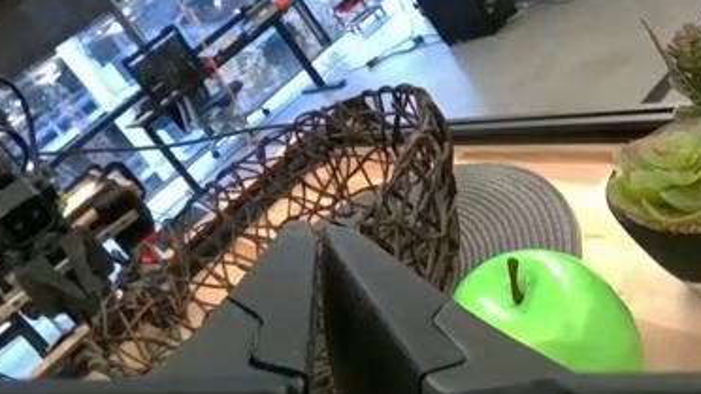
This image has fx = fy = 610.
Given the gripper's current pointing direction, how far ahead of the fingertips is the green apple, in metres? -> 0.129
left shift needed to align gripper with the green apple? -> No.
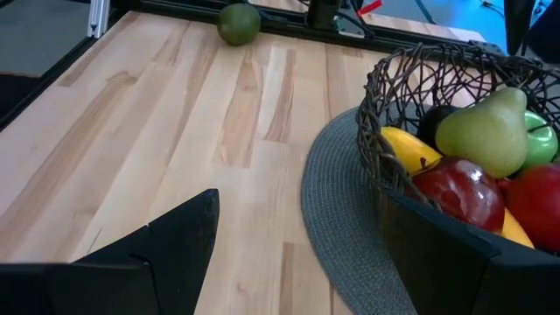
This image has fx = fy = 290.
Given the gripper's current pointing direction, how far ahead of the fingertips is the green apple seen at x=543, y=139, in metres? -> 0.188
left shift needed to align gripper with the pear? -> No.
